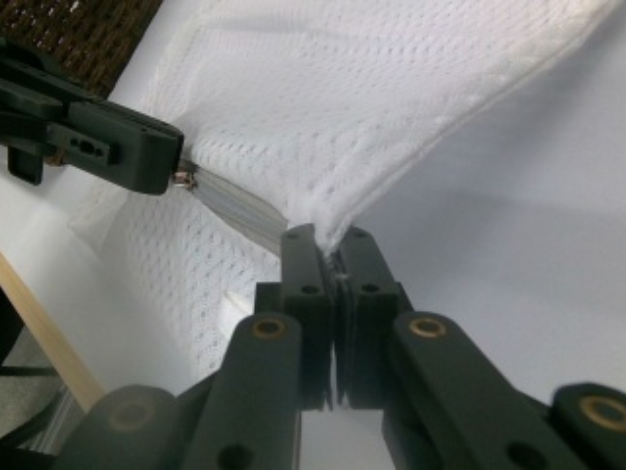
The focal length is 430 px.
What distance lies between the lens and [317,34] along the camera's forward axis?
24.1 centimetres

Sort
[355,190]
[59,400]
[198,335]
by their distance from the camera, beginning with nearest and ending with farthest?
[355,190], [198,335], [59,400]

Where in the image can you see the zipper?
[235,200]

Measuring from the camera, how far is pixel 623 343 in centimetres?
12.3

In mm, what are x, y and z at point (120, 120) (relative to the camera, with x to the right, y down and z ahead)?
(-68, -40, 145)

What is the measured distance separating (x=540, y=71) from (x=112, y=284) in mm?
257

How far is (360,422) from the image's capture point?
0.503 feet

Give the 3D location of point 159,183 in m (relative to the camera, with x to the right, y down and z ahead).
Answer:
(-0.057, -0.019, 0.156)

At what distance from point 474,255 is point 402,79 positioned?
0.294 feet

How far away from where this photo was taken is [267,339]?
0.07 metres

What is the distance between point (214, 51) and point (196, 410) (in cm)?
29.2

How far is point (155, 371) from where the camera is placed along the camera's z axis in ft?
0.72

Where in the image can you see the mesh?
(362, 89)

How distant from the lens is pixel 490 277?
0.484 ft

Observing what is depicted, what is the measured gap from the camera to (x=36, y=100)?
0.14 meters

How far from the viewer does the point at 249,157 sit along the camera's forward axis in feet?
0.52

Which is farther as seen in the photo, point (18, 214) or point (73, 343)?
point (18, 214)

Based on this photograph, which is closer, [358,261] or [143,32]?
[358,261]

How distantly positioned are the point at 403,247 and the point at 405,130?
0.156 ft
